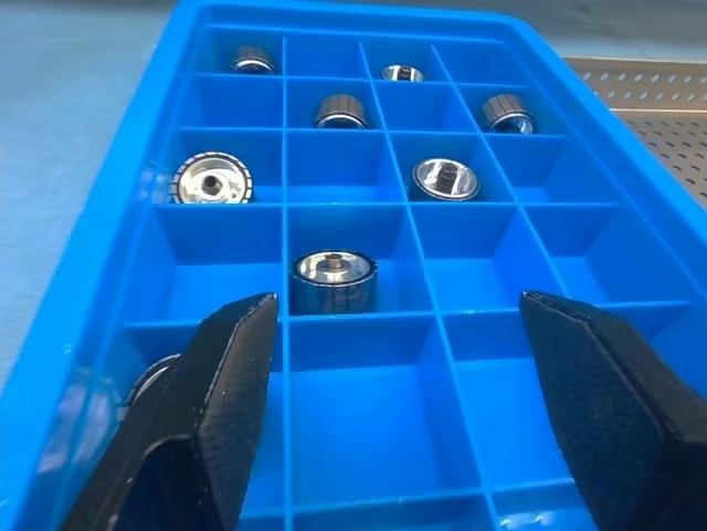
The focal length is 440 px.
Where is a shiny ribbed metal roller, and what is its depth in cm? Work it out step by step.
Location: (504, 113)
Opposite edges: (479, 113), (529, 113)
Span in pixels = 529 - 479 = 50 px
Physical span ≈ 2.9 cm
Depth = focal length · physical span / span in pixels = 440 · 2.9 / 50 = 25.5 cm
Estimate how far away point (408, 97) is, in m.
0.265
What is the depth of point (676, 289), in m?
0.169
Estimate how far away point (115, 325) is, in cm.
12.5
